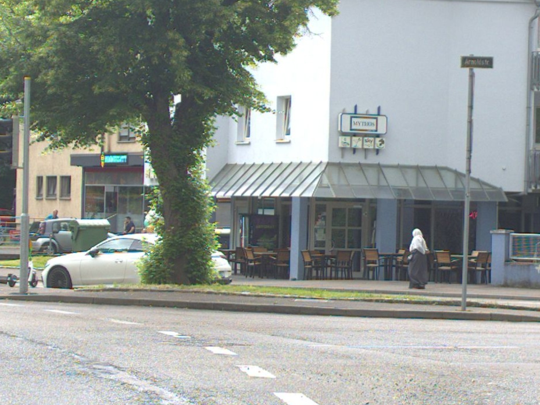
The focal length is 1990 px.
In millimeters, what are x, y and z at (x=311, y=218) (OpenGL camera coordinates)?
(1212, -460, -58255)

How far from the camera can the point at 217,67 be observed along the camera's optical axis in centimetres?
3859

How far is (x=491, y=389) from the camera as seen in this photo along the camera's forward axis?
18188mm

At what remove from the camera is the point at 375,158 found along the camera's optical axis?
56.8 metres

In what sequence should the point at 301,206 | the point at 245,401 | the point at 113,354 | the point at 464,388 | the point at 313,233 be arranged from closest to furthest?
the point at 245,401
the point at 464,388
the point at 113,354
the point at 313,233
the point at 301,206

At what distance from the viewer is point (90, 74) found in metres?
37.9

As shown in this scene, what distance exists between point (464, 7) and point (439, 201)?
949cm

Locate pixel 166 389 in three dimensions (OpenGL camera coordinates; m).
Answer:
(-0.88, -1.58, -16.98)

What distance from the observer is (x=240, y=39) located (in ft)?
127

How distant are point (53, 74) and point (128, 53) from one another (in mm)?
2638

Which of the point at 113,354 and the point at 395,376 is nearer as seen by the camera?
the point at 395,376

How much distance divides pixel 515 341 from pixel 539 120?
32672 mm

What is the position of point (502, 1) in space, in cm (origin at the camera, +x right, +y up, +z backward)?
(678, 583, -5814)

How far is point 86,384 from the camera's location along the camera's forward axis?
56.8 ft

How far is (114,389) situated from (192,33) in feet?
66.0

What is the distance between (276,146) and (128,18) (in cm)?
2206

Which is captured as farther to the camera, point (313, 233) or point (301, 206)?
point (301, 206)

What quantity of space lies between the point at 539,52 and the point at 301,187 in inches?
319

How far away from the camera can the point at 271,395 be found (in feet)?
54.5

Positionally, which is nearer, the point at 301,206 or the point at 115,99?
the point at 115,99

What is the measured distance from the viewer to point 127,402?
51.6 feet

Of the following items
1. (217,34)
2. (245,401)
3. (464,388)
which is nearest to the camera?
(245,401)

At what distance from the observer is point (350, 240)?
61.4 meters
